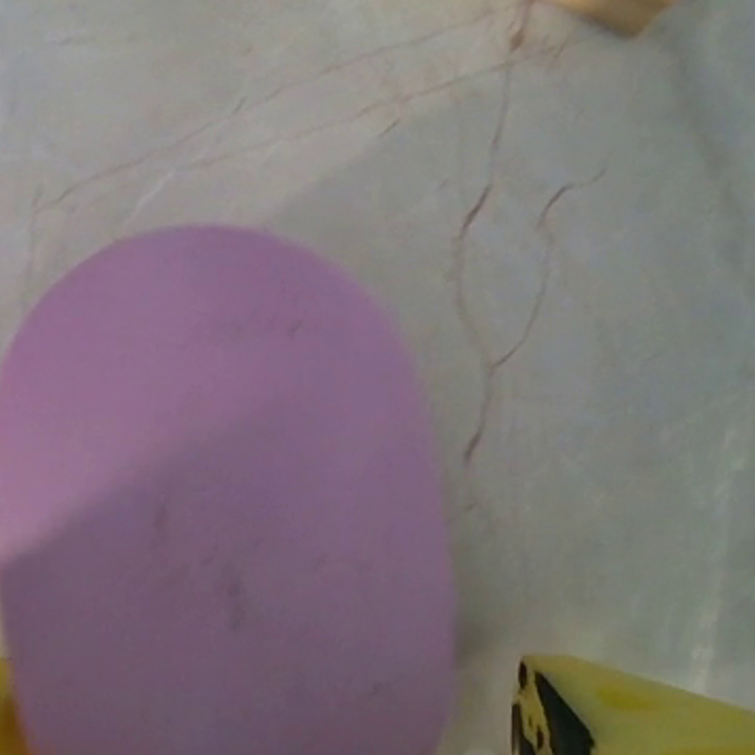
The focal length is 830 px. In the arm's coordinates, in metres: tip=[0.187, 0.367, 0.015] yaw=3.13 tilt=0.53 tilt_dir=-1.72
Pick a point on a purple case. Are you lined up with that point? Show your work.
Purple case: at (225, 536)
Spot straight below the gripper: (288, 701)
Offset right in the image ≈ -0.007 m
Offset up in the image ≈ 0.022 m
Image right, in the arm's axes = (cos(yaw), sin(yaw)) = (cos(3.13), sin(3.13)) = (-1.000, 0.012)
Image up, in the arm's axes = (-sin(yaw), cos(yaw)) = (-0.012, -1.000)
Move = offset right × image right + offset up × image up = -0.007 × (-1.000, 0.012) + 0.022 × (-0.012, -1.000) = (0.007, -0.022) m
Goal = tip + move = (0.187, 0.367) + (0.007, -0.022) = (0.194, 0.345) m
Length of the move = √(0.007² + (-0.022)²) = 0.023 m
Lined up (within 0.02 m)? 0.023 ≥ 0.02, so no
